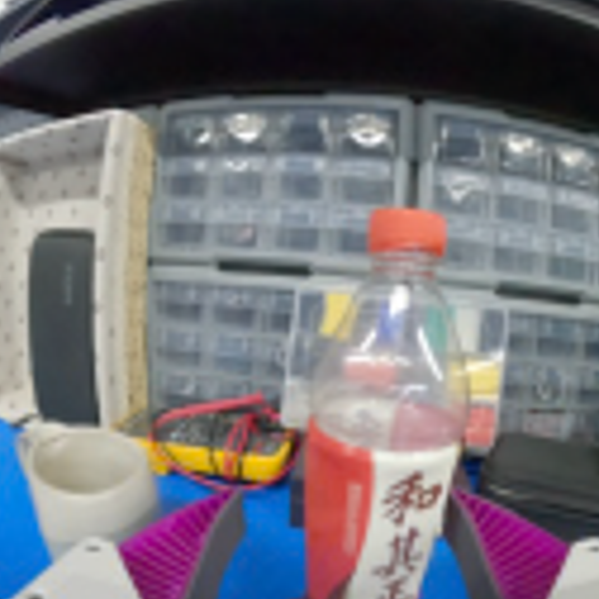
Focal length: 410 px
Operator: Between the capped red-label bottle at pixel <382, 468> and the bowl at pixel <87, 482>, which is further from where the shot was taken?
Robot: the bowl
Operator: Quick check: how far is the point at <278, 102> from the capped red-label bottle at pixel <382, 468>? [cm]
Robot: 45.4 cm
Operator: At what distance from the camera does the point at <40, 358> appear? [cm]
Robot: 45.5 cm
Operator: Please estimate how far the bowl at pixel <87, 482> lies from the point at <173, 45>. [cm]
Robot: 48.4 cm
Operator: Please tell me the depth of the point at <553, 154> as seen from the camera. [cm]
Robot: 40.9 cm
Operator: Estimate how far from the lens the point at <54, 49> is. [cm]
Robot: 38.1 cm
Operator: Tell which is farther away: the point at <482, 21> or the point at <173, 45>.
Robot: the point at <173, 45>
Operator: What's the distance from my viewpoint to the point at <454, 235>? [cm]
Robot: 44.6 cm
